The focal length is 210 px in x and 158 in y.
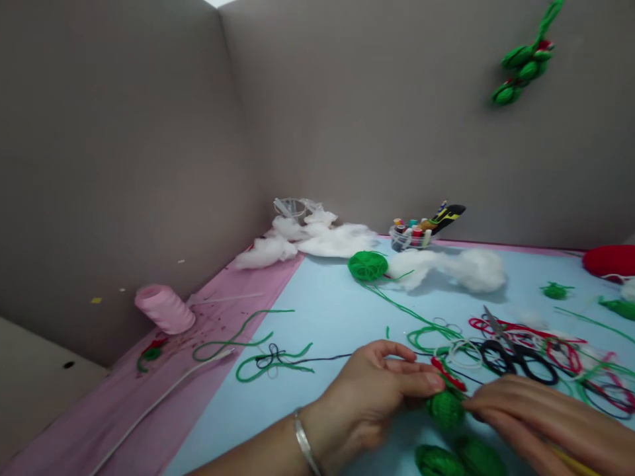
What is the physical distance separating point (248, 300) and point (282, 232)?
221 mm

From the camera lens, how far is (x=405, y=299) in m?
0.386

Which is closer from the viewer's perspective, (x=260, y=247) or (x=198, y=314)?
(x=198, y=314)

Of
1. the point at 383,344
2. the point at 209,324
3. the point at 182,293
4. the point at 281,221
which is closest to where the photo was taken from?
the point at 383,344

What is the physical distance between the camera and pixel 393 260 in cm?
43.1

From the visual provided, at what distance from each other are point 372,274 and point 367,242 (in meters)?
0.168

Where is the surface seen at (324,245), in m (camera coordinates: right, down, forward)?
(0.014, 0.023, 0.492)

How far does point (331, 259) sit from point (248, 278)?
7.76 inches

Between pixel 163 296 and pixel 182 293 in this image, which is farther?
pixel 182 293

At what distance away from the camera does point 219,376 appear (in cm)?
25.7

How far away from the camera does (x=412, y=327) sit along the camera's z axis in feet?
1.092

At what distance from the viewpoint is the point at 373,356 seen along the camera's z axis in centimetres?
22.9

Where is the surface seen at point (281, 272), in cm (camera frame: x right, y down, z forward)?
(-8.1, 10.3, 45.5)

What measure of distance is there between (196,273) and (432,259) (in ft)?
1.537

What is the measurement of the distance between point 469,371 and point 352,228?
0.374 m

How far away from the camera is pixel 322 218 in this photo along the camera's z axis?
1.787 feet

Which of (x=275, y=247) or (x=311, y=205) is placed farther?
(x=311, y=205)

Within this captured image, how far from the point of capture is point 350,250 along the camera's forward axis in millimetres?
491

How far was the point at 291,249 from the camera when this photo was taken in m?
0.479

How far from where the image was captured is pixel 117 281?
14.59 inches

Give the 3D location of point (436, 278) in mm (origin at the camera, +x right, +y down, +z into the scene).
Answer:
(226, 104, 435)

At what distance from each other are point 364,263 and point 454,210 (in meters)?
0.234

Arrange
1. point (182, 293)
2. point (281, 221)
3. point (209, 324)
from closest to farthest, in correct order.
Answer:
point (209, 324)
point (182, 293)
point (281, 221)
